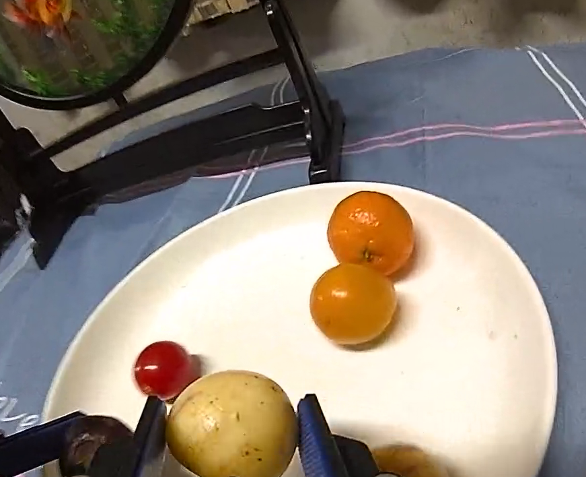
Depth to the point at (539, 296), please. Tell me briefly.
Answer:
Roughly 5.8 inches from the viewpoint.
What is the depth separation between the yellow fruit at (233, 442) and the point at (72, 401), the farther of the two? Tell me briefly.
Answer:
My estimate is 4.0 inches.
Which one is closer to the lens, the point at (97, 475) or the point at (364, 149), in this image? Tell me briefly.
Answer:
The point at (97, 475), it seems.
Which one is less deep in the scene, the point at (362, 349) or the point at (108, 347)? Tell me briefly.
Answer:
That would be the point at (362, 349).
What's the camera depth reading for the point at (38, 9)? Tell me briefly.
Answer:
It's 11.4 inches away.
